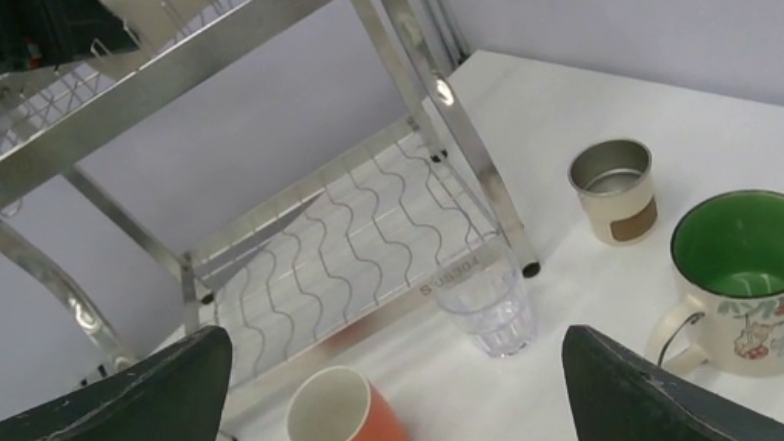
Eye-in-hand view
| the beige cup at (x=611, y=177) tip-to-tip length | 10.2 centimetres |
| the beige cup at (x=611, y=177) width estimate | 6.5 centimetres |
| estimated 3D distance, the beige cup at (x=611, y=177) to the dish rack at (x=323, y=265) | 33.3 centimetres |
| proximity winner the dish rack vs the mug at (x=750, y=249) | the mug |
